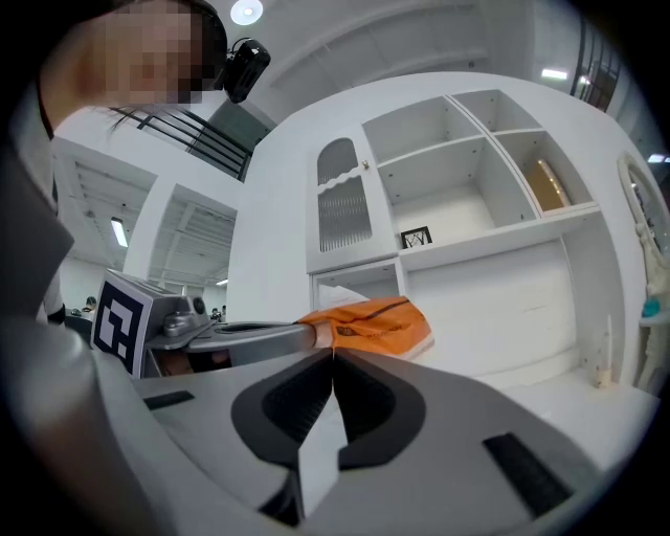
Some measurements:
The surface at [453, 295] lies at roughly 42.6 cm from the camera.
